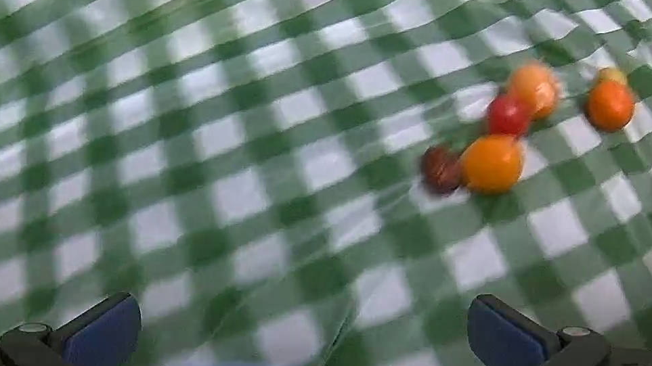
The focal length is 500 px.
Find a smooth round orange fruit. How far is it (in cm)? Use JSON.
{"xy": [493, 159], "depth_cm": 29.7}
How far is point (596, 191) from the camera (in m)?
0.293
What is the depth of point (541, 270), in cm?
27.0
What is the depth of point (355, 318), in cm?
27.2
